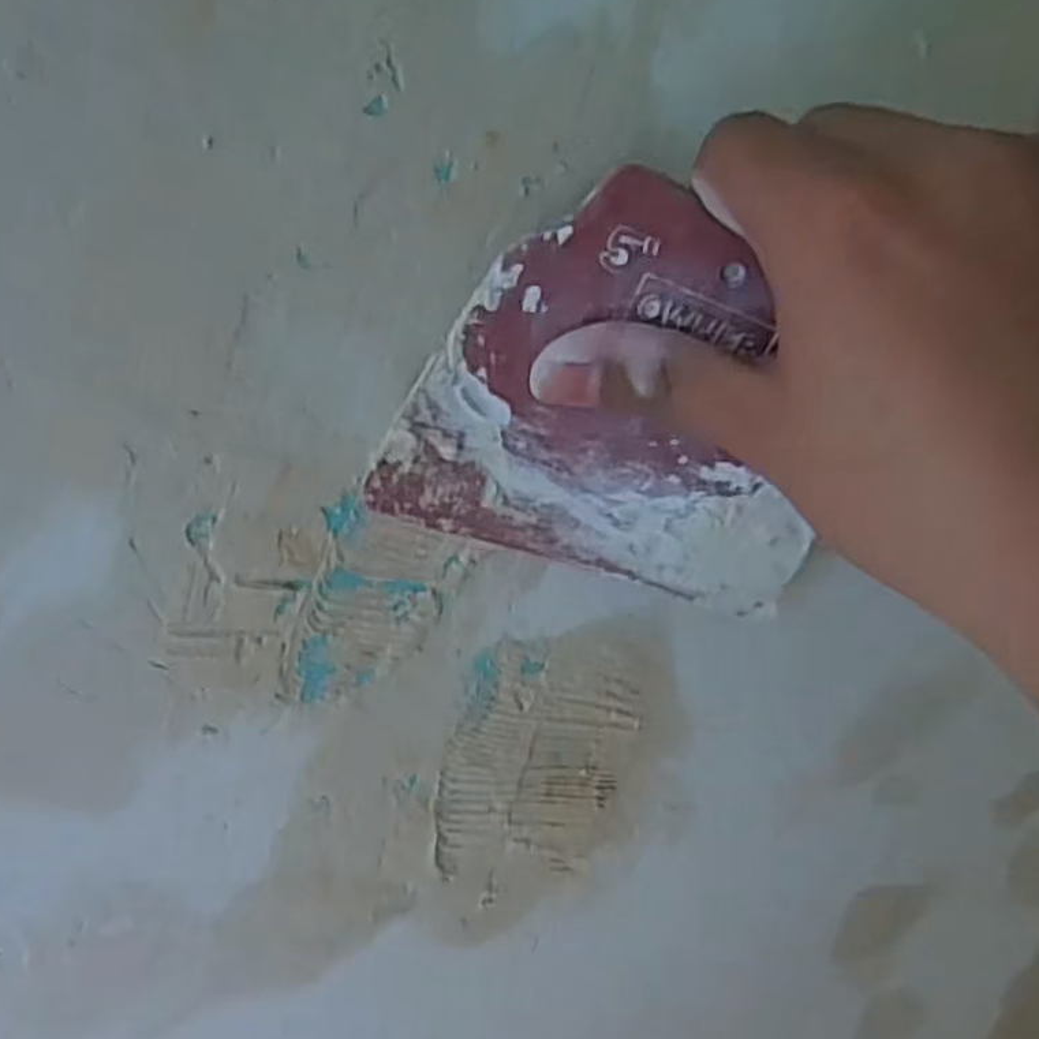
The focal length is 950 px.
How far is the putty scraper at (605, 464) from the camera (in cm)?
24.5
